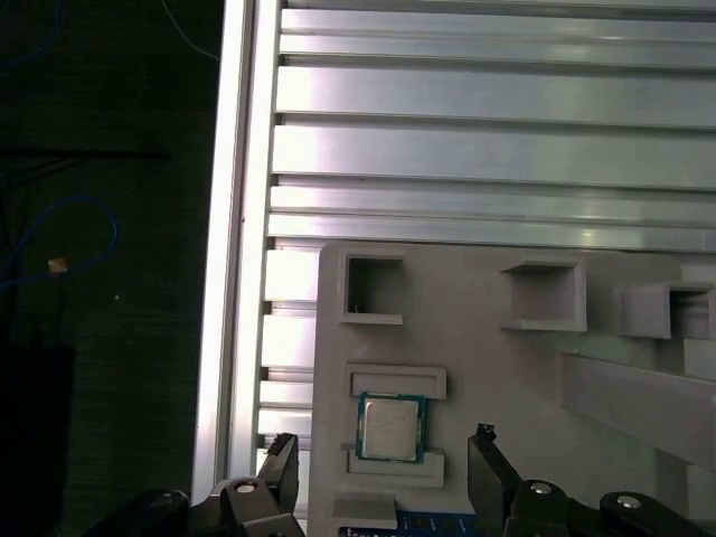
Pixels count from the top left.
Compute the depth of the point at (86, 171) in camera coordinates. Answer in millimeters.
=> 1179 millimeters
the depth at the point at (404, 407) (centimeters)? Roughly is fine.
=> 25 centimeters
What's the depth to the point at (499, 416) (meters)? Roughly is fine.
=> 0.26 meters
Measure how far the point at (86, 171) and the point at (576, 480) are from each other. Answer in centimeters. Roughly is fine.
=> 132 centimeters
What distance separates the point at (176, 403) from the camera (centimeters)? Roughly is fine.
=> 111 centimeters
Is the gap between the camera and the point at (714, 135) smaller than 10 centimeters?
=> No
